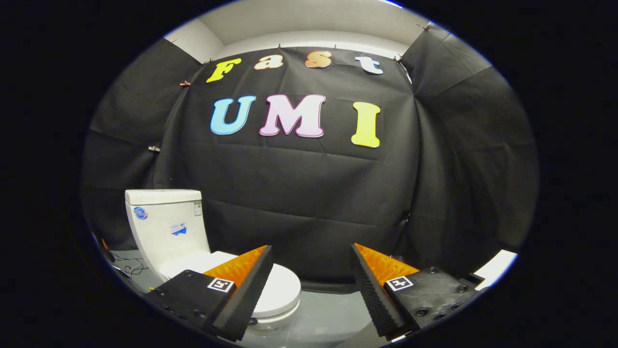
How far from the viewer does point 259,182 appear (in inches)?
31.07

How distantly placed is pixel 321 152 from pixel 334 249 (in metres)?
0.577

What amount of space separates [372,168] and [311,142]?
0.358 m

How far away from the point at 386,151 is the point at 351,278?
846mm

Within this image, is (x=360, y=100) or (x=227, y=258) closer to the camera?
(x=227, y=258)

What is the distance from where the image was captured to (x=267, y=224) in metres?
0.758

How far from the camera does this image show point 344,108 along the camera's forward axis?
0.830m

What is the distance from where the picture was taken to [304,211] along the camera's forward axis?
29.98 inches

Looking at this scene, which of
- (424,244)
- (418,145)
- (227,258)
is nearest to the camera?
(227,258)

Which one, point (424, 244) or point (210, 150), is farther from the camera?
point (210, 150)

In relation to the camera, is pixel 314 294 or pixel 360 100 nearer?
pixel 314 294

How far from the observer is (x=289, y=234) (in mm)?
751

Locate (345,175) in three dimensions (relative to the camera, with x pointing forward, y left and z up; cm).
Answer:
(77.8, -16.1, 3.0)

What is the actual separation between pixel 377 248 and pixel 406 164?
21.96 inches

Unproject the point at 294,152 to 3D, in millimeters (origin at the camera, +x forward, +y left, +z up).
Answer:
(803, 97, 165)

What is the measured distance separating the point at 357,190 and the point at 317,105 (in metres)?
0.602

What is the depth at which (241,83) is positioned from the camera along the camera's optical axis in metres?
0.901

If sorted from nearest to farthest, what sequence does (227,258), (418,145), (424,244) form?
1. (227,258)
2. (424,244)
3. (418,145)

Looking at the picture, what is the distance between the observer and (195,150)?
84.1 centimetres

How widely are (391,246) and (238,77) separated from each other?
5.786 ft

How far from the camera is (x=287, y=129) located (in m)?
0.822

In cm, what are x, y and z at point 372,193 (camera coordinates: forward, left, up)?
(76.2, -29.9, -7.7)

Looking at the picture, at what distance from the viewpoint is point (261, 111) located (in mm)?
849
